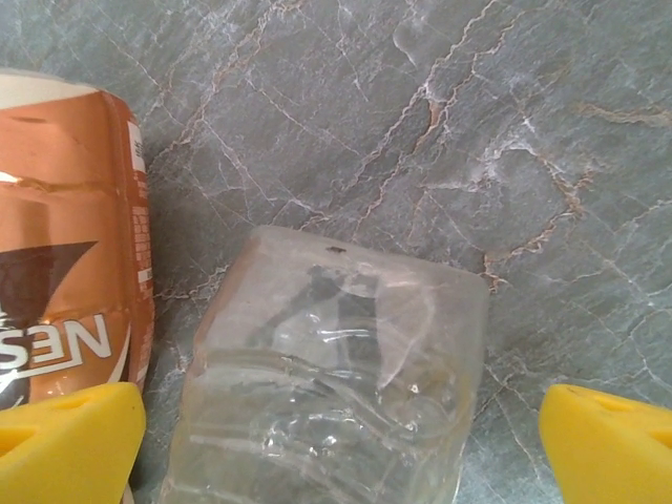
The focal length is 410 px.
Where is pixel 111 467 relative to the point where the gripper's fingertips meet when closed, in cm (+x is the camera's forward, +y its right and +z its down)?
(-1.2, -4.6, 0.9)

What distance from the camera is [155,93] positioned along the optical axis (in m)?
0.153

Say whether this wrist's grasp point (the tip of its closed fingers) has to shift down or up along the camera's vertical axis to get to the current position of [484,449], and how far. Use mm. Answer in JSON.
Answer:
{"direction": "down", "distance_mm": 24}

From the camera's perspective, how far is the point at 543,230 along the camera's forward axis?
0.391ft

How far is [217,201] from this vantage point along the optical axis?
14.4 cm

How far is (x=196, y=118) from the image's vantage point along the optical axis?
148mm

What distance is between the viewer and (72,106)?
10.4 cm

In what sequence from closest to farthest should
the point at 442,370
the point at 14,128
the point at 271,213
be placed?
the point at 14,128, the point at 442,370, the point at 271,213

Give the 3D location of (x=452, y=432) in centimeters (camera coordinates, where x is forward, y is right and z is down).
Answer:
(11.9, 3.3, 5.4)

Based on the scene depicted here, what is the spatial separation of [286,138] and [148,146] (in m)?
0.055

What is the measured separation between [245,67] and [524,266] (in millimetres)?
114

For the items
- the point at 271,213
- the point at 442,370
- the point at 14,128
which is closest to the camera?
the point at 14,128

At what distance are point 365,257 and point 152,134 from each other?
0.094 meters

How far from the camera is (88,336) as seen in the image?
107 millimetres

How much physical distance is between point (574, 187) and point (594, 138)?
0.015 meters

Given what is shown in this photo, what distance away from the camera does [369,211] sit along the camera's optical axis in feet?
0.432

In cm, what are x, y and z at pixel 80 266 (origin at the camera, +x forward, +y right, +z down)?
(10.5, -6.7, 0.5)

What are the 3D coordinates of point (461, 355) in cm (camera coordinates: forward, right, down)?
(12.0, 3.6, 3.1)

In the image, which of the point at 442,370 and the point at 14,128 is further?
the point at 442,370

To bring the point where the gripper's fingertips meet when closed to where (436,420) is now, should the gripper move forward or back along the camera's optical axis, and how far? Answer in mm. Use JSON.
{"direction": "forward", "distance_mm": 24}

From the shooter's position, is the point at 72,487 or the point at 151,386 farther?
the point at 151,386

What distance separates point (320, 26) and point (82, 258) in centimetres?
10.4

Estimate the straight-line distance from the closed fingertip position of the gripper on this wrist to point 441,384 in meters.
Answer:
0.038

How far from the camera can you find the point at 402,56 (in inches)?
5.17

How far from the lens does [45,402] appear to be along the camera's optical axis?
0.258 feet

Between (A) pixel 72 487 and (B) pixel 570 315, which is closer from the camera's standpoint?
(A) pixel 72 487

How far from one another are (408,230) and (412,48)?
58 mm
